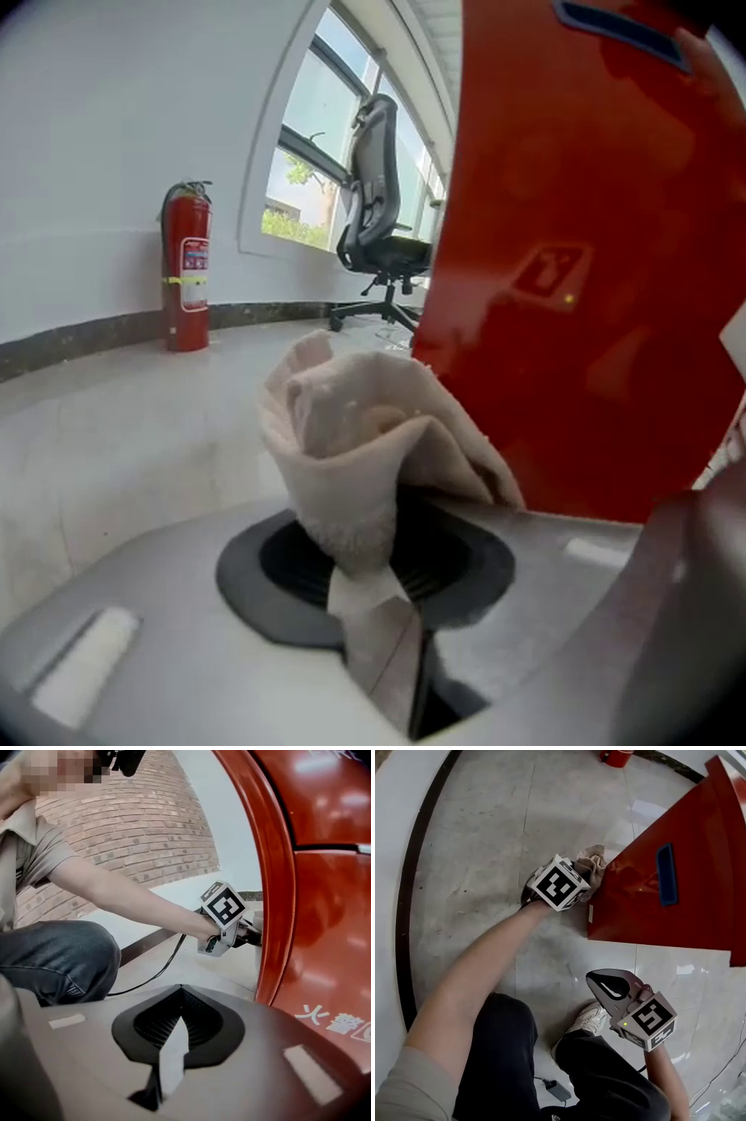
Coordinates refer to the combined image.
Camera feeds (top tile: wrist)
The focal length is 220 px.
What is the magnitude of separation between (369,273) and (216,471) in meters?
0.995

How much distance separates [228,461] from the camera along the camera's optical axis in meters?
0.234

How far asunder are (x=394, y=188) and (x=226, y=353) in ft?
2.842

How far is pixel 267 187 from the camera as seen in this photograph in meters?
0.653

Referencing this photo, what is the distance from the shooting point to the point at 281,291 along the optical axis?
3.047ft

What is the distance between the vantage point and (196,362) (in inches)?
17.82

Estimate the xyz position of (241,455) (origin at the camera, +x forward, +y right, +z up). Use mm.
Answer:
(249, -172, -109)

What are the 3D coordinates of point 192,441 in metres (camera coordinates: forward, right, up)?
(0.242, -0.251, -0.095)

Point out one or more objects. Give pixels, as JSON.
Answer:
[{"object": "window", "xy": [317, 159]}]

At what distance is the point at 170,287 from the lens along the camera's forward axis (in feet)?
1.313

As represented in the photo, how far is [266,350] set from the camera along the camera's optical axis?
61.2 cm

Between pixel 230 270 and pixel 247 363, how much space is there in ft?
1.469

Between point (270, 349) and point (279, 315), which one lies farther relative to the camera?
point (279, 315)

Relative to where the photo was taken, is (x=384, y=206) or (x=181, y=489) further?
(x=384, y=206)

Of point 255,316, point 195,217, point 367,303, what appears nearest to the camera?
point 195,217

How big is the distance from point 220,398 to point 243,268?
0.625 metres

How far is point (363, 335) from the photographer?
1.013 meters

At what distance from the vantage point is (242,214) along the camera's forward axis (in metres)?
0.626
